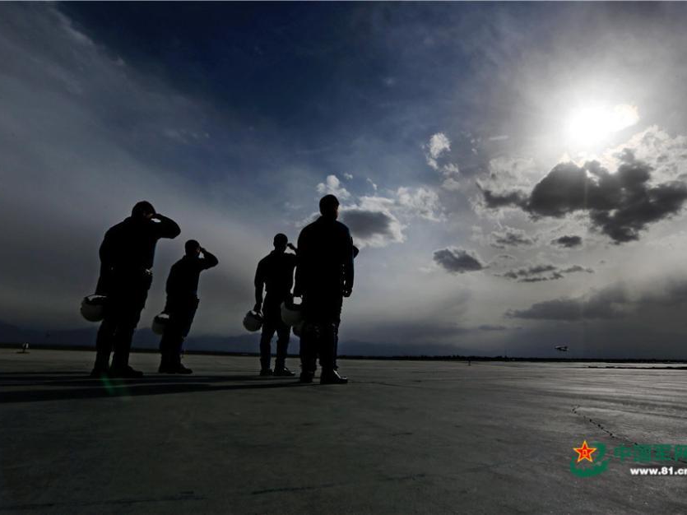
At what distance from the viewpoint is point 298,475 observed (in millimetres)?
1105

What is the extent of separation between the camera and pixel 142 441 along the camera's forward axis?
1.40 meters

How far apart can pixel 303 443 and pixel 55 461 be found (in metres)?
0.74

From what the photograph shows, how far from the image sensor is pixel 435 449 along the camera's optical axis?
142 cm

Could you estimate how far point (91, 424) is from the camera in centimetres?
161

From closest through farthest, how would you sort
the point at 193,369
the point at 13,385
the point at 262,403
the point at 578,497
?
the point at 578,497
the point at 262,403
the point at 13,385
the point at 193,369

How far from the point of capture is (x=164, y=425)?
1655mm

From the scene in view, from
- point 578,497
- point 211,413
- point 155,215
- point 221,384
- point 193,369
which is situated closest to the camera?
point 578,497

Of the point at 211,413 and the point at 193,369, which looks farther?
the point at 193,369

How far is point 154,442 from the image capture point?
1.40 m

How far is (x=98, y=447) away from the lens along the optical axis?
4.30ft

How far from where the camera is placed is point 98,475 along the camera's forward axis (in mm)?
1064

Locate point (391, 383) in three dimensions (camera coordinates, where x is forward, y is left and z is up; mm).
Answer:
(4129, -491, -1303)

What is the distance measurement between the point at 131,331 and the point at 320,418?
3273mm

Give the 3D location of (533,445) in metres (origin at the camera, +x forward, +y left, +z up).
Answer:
(1.53, -0.73, -0.72)

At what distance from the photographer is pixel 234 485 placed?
3.33ft

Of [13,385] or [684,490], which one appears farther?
[13,385]

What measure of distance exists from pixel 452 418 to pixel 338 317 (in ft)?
7.74

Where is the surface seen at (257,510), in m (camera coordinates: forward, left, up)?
(0.89, 0.19, -0.56)

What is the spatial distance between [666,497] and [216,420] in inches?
62.5

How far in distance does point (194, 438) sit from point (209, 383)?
2.34 metres

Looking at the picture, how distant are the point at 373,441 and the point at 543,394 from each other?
2.56 m

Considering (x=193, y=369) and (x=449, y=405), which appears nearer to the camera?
(x=449, y=405)
